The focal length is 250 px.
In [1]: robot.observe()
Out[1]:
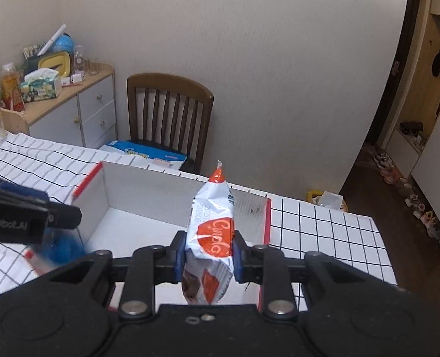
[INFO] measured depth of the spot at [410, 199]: 185 cm
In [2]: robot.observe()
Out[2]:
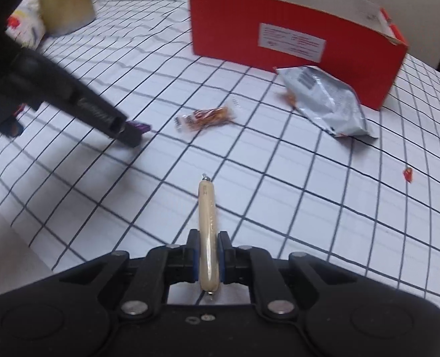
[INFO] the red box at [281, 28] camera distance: 25 cm
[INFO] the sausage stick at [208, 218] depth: 14 cm
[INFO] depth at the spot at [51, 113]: 27 cm
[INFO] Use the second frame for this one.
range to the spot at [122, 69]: 32 cm
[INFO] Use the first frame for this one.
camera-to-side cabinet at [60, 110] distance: 74 cm
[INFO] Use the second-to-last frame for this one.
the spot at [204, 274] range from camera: 12 cm
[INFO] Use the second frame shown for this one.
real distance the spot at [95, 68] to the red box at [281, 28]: 28 cm
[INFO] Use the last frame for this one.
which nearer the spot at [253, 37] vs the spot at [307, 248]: the spot at [307, 248]
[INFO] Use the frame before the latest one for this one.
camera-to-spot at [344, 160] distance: 119 cm
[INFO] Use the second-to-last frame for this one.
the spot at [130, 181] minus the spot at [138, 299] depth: 33 cm
